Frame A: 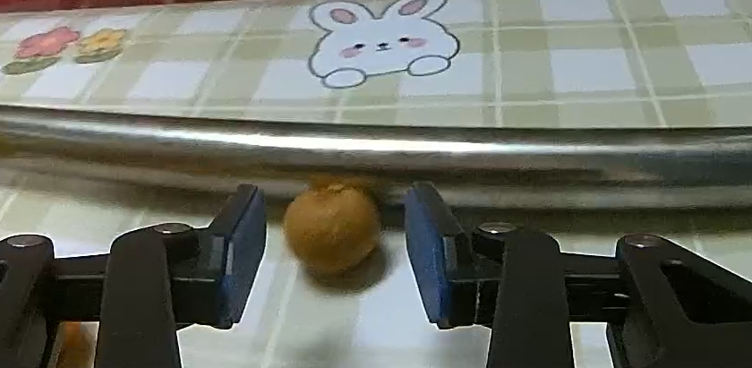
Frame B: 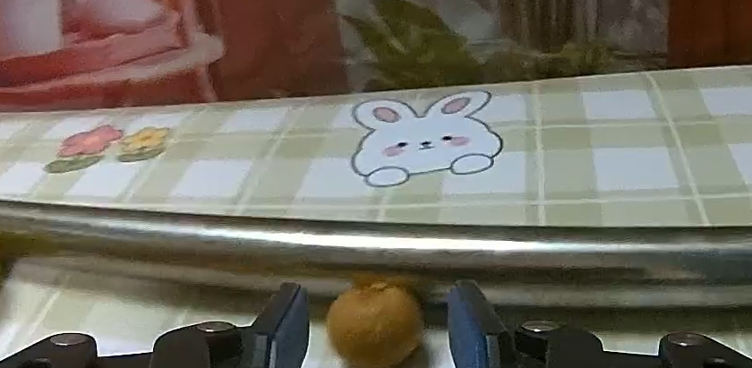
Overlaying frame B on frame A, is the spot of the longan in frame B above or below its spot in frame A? below
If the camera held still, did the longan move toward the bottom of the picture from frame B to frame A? no
